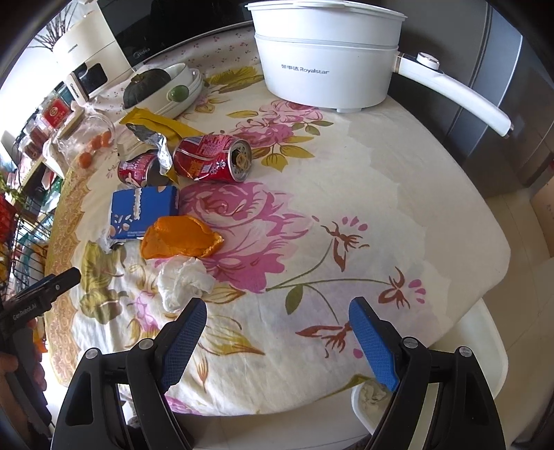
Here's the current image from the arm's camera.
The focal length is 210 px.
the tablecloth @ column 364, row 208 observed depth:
20.2 centimetres
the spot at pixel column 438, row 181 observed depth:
20.3 centimetres
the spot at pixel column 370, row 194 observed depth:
20.7 centimetres
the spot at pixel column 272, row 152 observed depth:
24.5 centimetres
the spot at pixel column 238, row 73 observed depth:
35.1 centimetres
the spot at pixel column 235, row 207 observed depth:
22.0 centimetres
